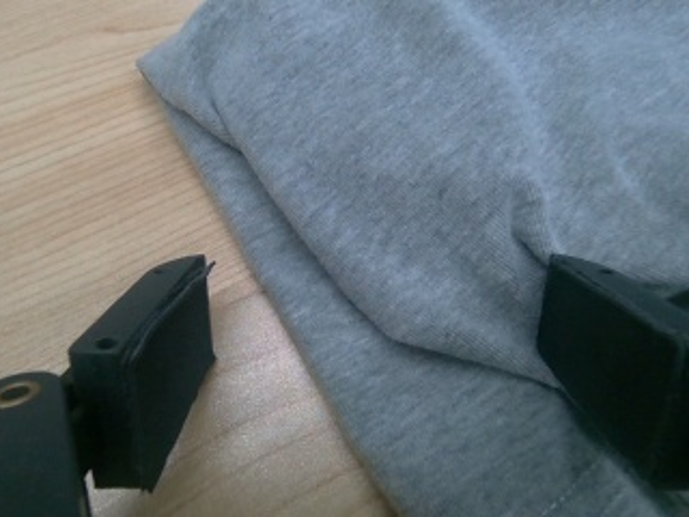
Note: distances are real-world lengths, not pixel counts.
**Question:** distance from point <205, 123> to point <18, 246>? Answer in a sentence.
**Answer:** The distance from point <205, 123> to point <18, 246> is 55 mm.

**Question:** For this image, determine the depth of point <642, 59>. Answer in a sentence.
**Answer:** The camera depth at point <642, 59> is 139 mm.

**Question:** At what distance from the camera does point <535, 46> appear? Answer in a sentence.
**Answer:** The camera's distance to point <535, 46> comes out to 137 mm.

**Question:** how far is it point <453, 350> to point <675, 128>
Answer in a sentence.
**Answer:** A straight line from point <453, 350> to point <675, 128> would be 85 mm long.

